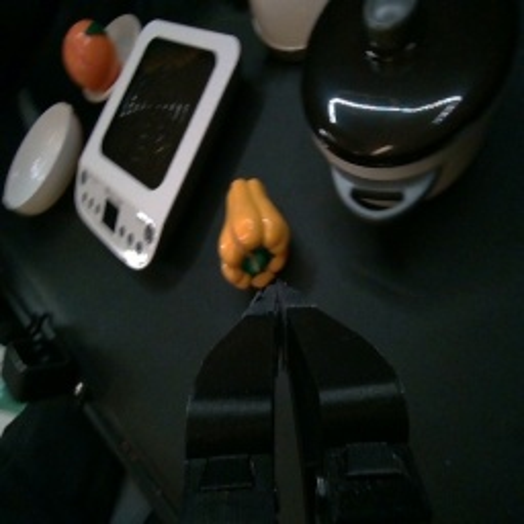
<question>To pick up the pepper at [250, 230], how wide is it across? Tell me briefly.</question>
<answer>About 49 mm.</answer>
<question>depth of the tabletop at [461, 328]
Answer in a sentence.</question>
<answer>It's 189 mm away.</answer>
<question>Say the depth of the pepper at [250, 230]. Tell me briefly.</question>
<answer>About 217 mm from the camera.</answer>
